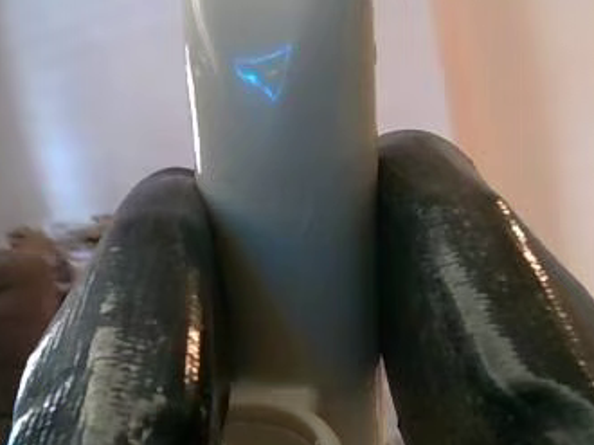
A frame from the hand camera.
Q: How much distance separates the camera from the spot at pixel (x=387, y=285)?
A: 7.8 centimeters
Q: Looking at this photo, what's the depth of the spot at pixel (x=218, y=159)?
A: 7.9 centimeters
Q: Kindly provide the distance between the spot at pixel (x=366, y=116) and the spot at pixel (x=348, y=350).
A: 2.6 centimeters
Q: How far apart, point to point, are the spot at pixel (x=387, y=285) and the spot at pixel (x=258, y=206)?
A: 1.6 centimeters
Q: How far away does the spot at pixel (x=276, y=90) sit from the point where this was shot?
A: 7.6 centimeters
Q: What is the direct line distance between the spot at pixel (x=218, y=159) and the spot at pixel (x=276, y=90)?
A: 1.0 centimeters
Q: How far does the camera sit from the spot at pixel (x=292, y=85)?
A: 7.6 centimeters
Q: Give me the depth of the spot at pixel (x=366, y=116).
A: 7.9 centimeters
